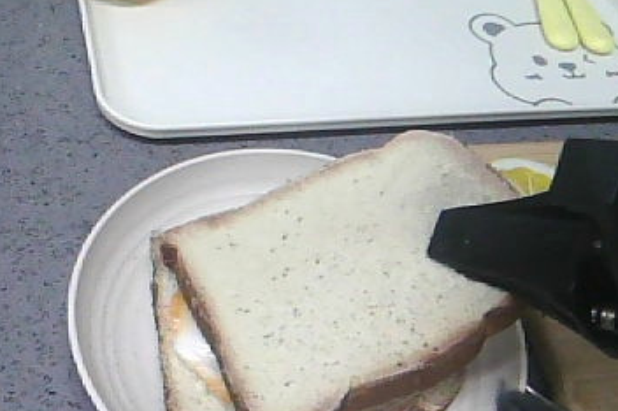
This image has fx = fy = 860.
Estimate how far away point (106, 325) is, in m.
0.374
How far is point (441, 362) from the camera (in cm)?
33.2
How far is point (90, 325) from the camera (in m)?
0.364
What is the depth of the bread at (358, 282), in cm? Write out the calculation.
True size: about 10.7 cm
Opposite edges: (314, 174), (410, 408)
Size in the image = sqrt((410 - 314)^2 + (408 - 174)^2) = 253 px
Distance from the camera = focal length * true size / size in the image = 860 * 10.7 / 253 = 36.4 cm
